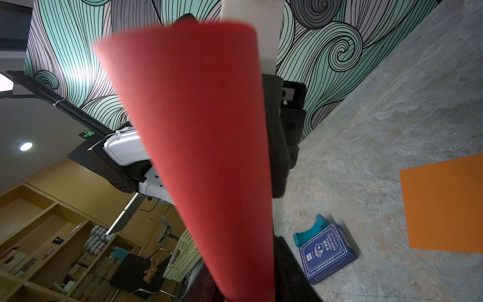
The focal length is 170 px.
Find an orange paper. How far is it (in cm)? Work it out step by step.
Position in the image: (441, 187)
Endpoints: (441, 161), (441, 250)
Size in pixels = 250 - 161 = 89 px
Real size: about 11.3 cm
Depth = focal length * real size / size in pixels = 170 * 11.3 / 89 = 21.6 cm
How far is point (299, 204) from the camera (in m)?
0.440
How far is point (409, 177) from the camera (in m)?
0.267
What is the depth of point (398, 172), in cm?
28.5
